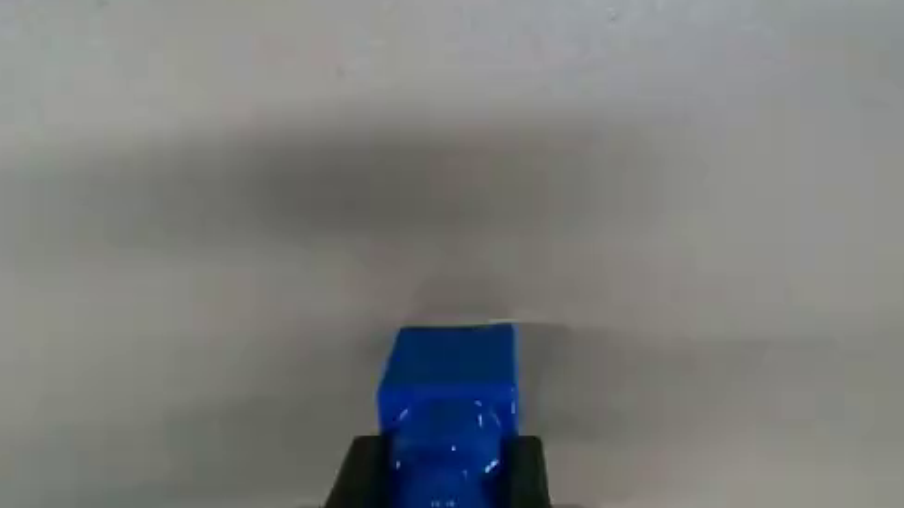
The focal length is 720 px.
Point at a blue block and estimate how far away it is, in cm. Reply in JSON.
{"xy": [449, 381], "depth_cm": 15.6}
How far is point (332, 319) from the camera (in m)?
0.186
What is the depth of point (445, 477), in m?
0.141
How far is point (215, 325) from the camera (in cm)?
18.7
